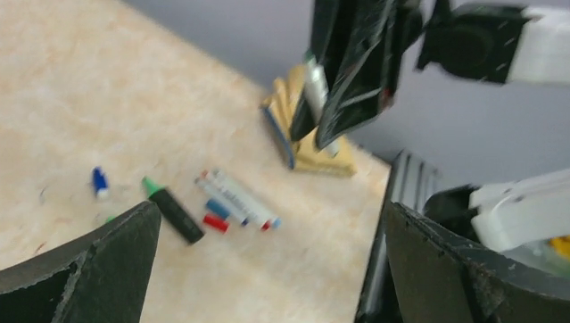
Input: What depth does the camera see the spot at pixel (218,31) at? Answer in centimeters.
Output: 77.8
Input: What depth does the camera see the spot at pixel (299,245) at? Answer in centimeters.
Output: 49.5
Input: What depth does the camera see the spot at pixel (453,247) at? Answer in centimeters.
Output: 9.8
